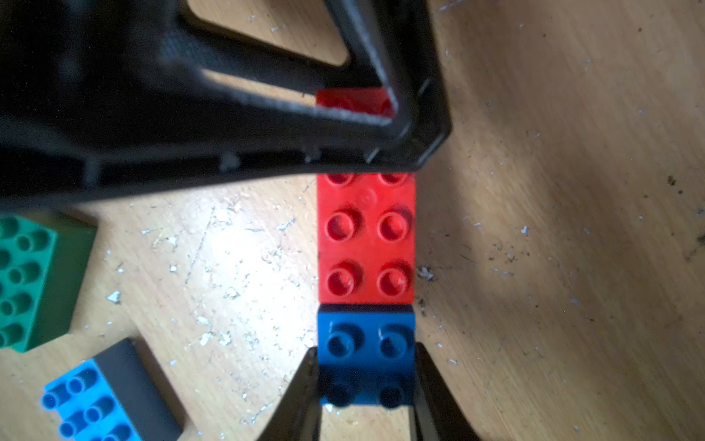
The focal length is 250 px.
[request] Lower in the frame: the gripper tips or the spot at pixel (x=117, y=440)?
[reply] The spot at pixel (x=117, y=440) is lower in the frame.
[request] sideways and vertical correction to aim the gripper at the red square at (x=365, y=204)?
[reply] Adjust 0.1 inches to the right and 2.3 inches up.
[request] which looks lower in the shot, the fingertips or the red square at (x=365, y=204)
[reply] In the shot, the fingertips appear lower than the red square at (x=365, y=204).
